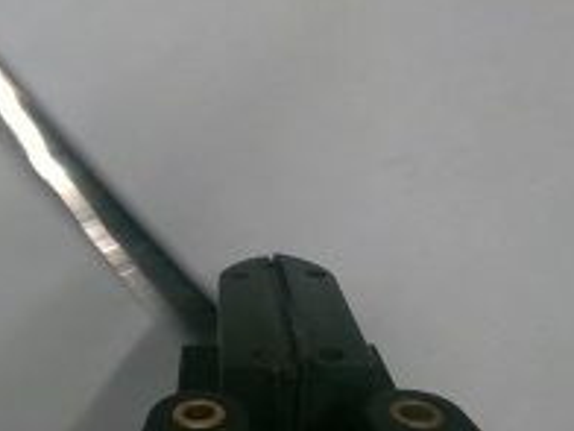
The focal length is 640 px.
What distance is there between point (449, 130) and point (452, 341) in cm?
4.6

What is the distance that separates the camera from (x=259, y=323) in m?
0.083

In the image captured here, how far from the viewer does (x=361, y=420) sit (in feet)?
0.226

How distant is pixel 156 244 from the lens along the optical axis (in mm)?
119

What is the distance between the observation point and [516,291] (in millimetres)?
126

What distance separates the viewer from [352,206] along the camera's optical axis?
0.129 m

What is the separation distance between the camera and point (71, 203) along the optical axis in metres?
0.120

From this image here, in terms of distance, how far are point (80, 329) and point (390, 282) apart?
0.059 meters

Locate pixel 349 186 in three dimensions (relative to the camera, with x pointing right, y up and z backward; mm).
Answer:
(12, 6, -131)

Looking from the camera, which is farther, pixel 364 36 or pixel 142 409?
pixel 364 36

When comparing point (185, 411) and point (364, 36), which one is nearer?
point (185, 411)

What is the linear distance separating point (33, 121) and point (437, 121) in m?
0.084

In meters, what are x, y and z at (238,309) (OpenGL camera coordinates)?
(-0.007, -0.013, -0.086)

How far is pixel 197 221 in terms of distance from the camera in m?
0.123

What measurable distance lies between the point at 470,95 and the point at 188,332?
8.0cm

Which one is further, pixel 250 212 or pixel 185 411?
pixel 250 212

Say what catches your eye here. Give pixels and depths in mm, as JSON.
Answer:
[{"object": "thin metal handle", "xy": [39, 150], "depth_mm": 124}]

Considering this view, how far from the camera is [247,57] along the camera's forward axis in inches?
5.54
